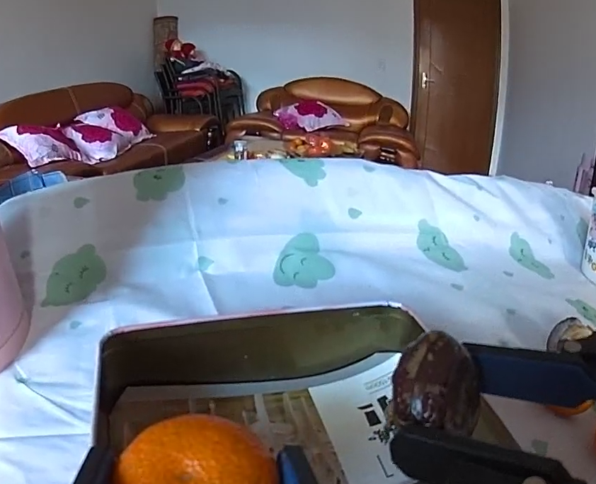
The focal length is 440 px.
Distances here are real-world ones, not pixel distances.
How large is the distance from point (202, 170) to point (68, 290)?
15.9 centimetres

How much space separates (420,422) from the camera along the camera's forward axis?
11.7cm

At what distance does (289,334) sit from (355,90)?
3.848 meters

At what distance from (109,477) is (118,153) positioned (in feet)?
8.640

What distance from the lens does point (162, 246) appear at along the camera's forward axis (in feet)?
1.057

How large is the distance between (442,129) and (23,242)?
430.0 cm

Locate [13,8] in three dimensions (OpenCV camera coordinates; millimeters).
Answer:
(-1774, -1807, 2245)

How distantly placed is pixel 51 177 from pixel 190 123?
6.989 feet

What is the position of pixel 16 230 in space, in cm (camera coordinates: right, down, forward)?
(-22.3, -2.0, 29.8)

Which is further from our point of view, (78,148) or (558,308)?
(78,148)

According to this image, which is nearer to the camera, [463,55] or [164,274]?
[164,274]

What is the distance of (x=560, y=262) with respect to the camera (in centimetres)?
44.2

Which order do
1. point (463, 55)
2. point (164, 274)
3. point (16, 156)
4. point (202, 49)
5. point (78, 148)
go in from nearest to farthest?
point (164, 274)
point (16, 156)
point (78, 148)
point (463, 55)
point (202, 49)

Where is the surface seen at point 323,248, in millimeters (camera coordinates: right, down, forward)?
(21, 5, 361)

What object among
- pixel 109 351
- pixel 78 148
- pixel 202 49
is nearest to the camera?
pixel 109 351

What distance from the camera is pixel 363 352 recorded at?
21.9cm

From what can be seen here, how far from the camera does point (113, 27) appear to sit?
3.391m

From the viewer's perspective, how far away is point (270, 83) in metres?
4.177

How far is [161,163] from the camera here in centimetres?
259.5

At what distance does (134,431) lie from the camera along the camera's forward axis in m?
0.169

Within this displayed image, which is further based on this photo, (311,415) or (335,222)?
(335,222)

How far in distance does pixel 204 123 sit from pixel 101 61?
1112mm

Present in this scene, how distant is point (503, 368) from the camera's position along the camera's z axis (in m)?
0.136
